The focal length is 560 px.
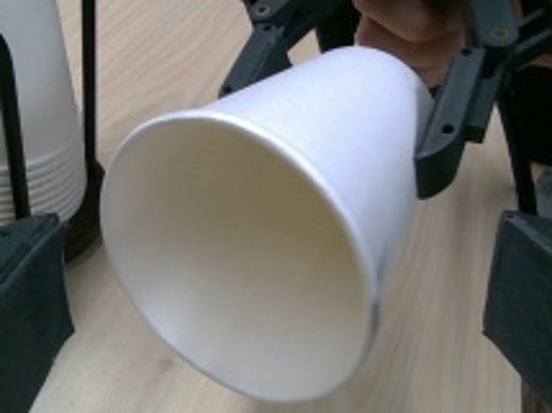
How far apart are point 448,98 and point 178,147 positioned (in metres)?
0.080

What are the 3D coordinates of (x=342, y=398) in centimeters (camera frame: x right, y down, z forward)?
(2.8, 8.2, 24.1)

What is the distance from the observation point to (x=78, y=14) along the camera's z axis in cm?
46.7

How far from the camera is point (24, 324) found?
0.253 ft

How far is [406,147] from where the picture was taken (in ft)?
0.479

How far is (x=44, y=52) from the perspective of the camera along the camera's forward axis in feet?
0.698

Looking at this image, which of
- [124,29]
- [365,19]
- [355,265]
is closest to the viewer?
[355,265]

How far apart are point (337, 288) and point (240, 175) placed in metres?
0.031

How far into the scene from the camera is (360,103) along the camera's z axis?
5.39 inches

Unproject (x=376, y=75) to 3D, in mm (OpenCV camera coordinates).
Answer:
(27, -36, 157)

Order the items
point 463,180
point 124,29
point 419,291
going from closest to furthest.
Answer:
point 419,291, point 463,180, point 124,29

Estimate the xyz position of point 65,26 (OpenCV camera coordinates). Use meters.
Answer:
(-0.175, -0.149, 0.447)

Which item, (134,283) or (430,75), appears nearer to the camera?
(134,283)

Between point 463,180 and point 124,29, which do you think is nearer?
point 463,180

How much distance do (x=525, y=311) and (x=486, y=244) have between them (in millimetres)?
264

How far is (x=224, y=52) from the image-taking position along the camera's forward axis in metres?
0.455

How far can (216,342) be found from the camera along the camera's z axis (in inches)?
5.36

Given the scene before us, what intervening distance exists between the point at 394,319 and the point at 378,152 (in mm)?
170

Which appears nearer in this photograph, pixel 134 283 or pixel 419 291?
pixel 134 283

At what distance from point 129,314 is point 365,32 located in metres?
0.161

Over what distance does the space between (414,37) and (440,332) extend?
0.467 ft

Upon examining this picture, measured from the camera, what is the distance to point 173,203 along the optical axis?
4.94 inches

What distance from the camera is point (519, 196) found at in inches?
14.63
